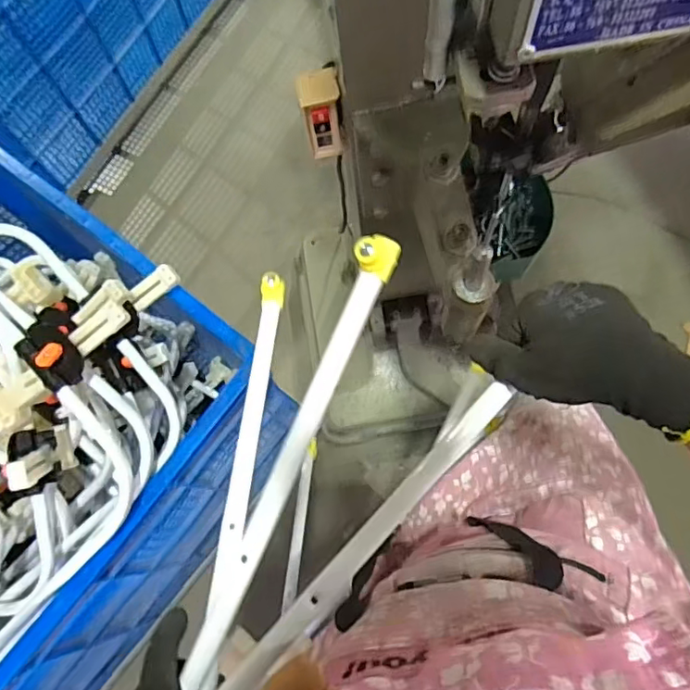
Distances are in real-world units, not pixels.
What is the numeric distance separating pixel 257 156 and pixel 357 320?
1419mm

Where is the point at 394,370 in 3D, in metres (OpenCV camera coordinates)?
(0.116, 0.058, 1.329)

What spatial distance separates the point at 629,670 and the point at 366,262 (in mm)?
254

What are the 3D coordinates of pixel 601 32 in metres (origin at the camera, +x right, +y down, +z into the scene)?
(0.089, -0.109, 0.194)

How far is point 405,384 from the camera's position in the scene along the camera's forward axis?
132.9cm

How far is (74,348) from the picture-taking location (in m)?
0.709

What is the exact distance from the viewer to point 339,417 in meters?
1.357

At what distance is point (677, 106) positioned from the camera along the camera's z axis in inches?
9.59

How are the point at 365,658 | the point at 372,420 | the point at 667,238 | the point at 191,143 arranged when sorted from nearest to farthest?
1. the point at 365,658
2. the point at 372,420
3. the point at 667,238
4. the point at 191,143

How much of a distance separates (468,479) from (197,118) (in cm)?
147.4

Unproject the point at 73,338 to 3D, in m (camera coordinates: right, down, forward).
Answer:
(-0.331, -0.008, 0.724)

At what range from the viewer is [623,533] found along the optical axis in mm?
526

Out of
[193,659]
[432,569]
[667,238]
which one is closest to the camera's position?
[193,659]

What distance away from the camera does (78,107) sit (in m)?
1.497

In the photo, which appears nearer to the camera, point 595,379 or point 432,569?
point 595,379

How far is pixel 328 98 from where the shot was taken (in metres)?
0.670

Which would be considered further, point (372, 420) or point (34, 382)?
point (372, 420)

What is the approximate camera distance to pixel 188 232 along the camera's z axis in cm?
160.7

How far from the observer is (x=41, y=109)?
1.412 m

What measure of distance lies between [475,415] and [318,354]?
1.056 metres

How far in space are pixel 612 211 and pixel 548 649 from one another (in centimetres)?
152.3

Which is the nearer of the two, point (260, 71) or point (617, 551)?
point (617, 551)

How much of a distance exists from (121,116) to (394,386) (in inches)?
42.83
